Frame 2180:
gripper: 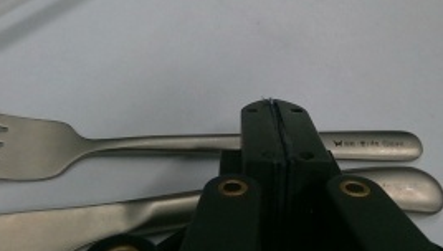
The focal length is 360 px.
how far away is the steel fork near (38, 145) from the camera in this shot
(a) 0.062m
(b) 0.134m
(b)
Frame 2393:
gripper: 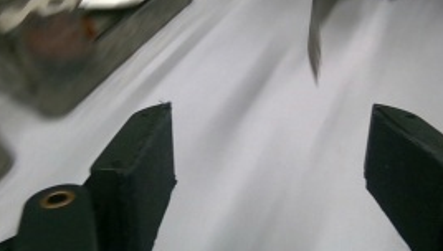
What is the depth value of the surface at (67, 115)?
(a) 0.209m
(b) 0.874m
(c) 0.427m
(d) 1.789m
(a)
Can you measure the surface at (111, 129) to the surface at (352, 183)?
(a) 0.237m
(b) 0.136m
(b)
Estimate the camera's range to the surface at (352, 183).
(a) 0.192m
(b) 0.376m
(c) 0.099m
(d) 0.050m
(a)
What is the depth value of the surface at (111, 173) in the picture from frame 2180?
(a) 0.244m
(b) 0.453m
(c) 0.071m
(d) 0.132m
(d)
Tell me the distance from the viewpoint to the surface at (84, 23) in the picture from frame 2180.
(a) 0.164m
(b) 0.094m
(a)
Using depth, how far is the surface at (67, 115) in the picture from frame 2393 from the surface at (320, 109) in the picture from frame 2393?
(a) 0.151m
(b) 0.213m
(a)
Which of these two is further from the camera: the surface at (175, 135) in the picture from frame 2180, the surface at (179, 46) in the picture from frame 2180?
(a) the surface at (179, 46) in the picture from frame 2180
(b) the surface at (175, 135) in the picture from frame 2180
(a)
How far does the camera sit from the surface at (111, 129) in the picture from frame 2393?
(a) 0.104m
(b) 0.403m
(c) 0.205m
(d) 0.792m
(c)
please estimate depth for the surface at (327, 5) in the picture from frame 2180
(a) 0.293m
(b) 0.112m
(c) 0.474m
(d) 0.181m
(d)
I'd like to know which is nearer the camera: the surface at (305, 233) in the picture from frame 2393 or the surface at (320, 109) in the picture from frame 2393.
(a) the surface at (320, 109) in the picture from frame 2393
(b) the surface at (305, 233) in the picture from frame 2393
(b)
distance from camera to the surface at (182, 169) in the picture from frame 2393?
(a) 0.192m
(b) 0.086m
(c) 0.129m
(a)
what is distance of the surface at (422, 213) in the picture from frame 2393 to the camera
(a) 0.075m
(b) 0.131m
(a)
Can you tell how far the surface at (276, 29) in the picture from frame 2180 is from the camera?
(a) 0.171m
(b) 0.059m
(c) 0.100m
(a)
